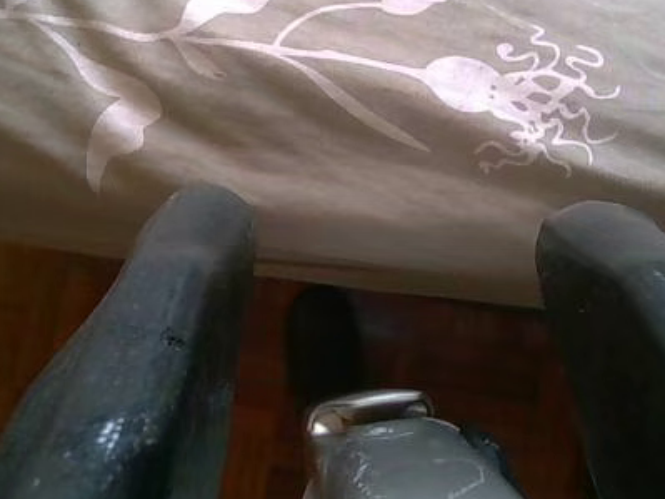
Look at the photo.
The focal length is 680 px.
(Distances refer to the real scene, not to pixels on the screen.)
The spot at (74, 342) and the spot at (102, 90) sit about 0.213 m from each other.
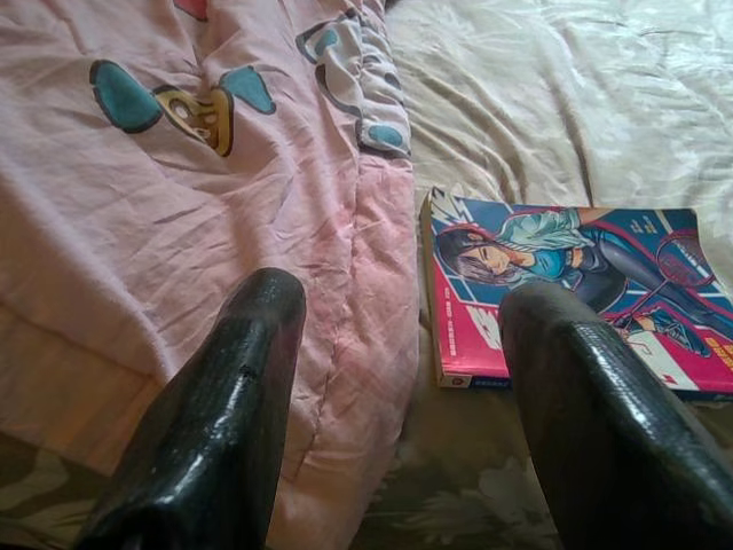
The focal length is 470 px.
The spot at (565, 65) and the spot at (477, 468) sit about 0.505 m from each other.
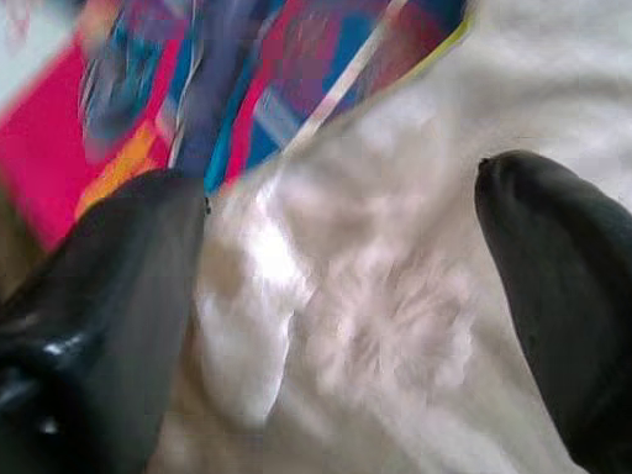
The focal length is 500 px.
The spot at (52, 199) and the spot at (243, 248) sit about 0.054 m from each other.
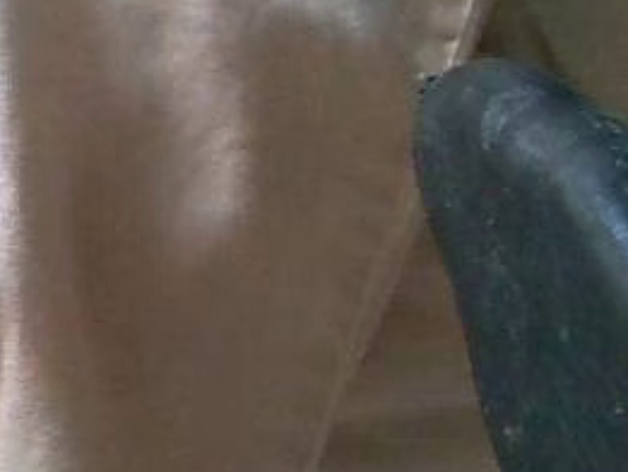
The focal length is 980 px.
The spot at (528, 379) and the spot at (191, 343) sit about 0.089 m from each other.
